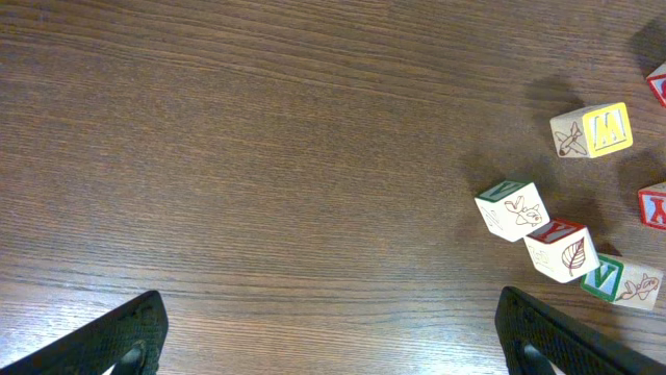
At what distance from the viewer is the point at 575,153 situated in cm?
23.2

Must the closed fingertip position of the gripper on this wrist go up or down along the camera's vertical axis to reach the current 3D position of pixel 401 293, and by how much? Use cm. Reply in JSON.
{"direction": "down", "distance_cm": 4.5}

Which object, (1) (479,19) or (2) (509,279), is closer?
(1) (479,19)

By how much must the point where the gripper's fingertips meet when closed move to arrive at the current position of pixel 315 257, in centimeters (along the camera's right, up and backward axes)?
(-1.2, -1.7, -15.1)

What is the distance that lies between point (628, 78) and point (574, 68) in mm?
42

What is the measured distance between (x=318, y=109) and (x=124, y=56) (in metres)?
0.13

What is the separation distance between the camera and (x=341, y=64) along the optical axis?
0.23 m

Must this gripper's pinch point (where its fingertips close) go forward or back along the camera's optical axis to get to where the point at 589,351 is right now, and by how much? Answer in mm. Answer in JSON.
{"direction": "back", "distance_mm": 31}

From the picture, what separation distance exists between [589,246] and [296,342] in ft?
0.71

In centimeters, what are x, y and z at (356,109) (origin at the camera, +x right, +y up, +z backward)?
(1.6, 5.5, -23.6)

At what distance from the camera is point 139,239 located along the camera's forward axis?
23.6 centimetres

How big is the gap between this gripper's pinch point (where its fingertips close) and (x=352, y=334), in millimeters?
177

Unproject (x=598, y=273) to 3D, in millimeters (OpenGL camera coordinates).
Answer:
(195, -63, -246)

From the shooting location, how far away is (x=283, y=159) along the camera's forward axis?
237 millimetres

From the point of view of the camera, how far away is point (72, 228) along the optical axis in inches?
9.14

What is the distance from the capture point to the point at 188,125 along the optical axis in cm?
23.0

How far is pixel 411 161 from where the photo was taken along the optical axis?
0.24 metres

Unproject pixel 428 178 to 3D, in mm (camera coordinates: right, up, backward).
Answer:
(68, 7, -245)

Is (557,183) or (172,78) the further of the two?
(557,183)

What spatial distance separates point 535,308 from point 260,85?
0.671 feet

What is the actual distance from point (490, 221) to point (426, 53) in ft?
0.42

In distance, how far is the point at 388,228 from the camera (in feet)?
0.81

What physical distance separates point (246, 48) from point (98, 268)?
0.18m

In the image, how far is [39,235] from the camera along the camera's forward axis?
0.759ft

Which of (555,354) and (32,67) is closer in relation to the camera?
(555,354)
